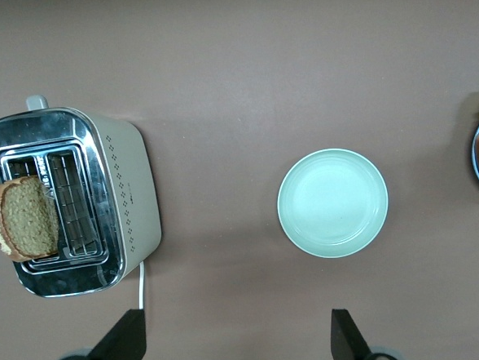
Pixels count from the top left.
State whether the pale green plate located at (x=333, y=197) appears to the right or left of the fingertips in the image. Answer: Right
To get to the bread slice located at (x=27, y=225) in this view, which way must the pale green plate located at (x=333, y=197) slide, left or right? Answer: Left
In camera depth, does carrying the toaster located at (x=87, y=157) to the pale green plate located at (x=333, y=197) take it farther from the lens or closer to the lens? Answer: Farther
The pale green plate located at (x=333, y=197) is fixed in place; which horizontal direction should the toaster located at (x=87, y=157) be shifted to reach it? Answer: Right
